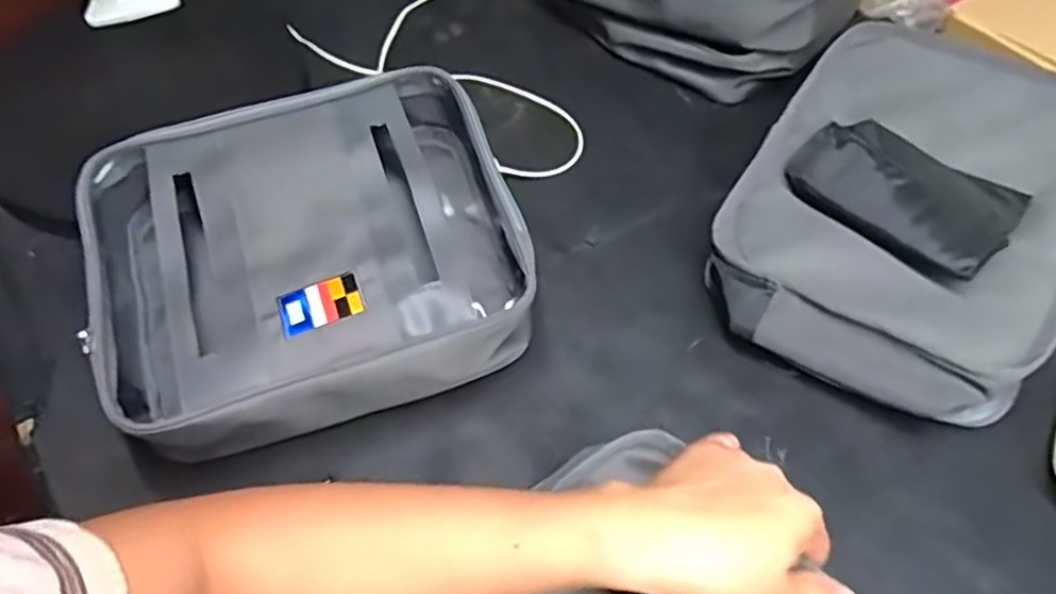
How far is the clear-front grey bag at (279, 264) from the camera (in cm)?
50.7
